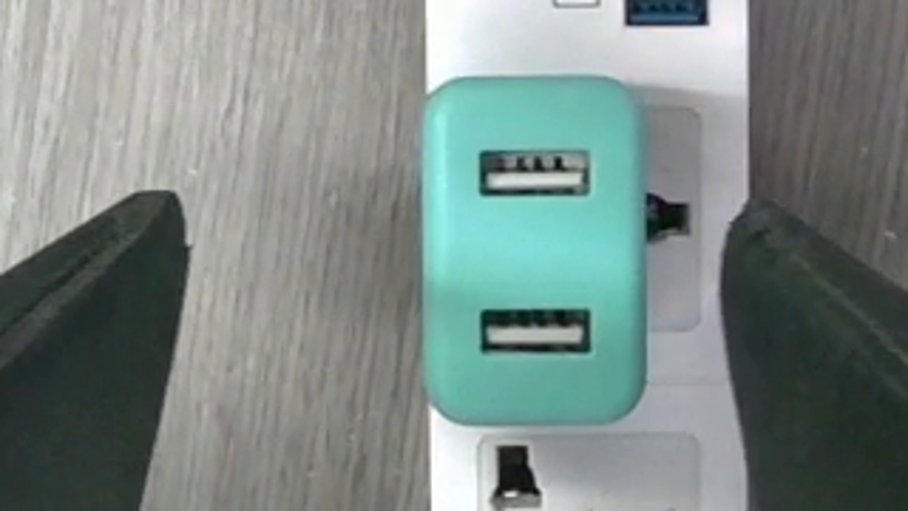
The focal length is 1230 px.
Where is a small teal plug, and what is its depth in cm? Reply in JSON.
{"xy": [534, 248], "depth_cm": 13.9}
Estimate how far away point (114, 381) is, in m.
0.126
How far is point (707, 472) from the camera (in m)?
0.187
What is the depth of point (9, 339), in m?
0.098
